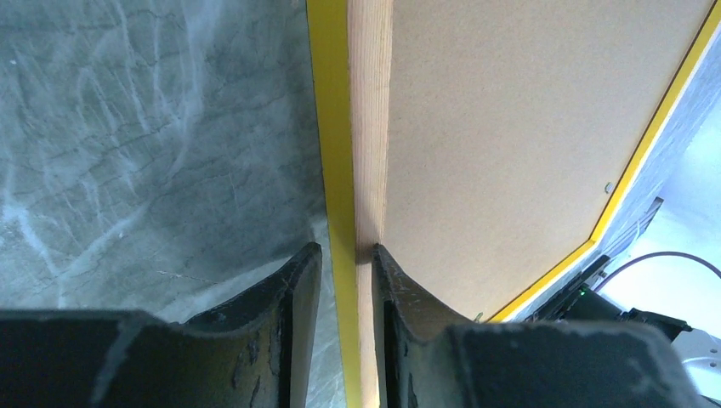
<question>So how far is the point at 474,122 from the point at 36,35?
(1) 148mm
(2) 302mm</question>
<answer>(1)</answer>
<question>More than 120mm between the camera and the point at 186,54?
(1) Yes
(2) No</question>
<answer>(2)</answer>
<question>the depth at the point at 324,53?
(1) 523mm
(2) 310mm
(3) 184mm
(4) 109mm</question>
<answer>(4)</answer>
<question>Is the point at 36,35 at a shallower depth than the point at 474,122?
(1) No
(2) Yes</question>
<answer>(2)</answer>
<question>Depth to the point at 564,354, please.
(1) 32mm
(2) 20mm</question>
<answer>(1)</answer>
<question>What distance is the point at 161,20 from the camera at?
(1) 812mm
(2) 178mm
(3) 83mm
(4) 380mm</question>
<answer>(3)</answer>
